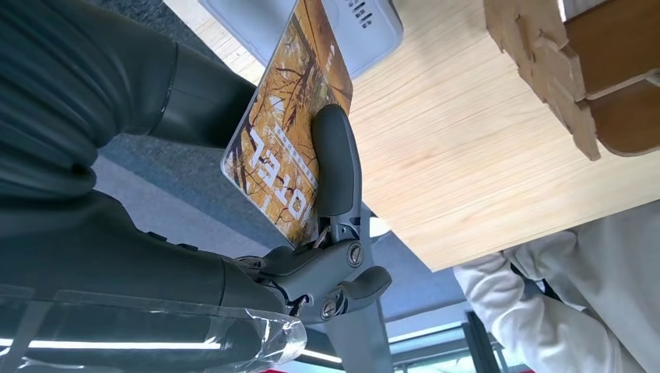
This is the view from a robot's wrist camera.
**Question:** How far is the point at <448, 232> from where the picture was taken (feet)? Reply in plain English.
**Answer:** About 1.6ft.

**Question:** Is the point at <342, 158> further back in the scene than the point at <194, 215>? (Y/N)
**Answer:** N.

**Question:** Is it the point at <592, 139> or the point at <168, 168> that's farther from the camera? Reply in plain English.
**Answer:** Looks like the point at <168, 168>.

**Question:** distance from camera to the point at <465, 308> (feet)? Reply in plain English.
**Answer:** I'd estimate 10.5ft.

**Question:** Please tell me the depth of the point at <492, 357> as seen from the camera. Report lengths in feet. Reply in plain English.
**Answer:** Around 9.9ft.

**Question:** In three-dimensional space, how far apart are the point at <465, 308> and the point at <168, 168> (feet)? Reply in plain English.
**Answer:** Straight line: 9.7ft.

